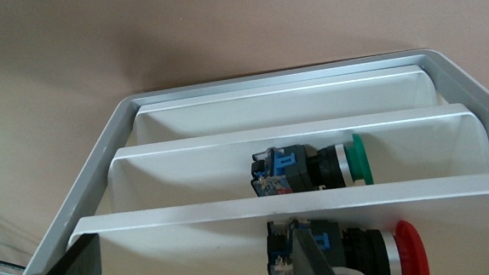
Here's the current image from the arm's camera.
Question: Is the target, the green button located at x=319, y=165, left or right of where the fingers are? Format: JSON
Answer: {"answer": "right"}

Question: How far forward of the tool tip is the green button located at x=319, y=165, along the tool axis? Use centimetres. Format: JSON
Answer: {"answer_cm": 5.9}

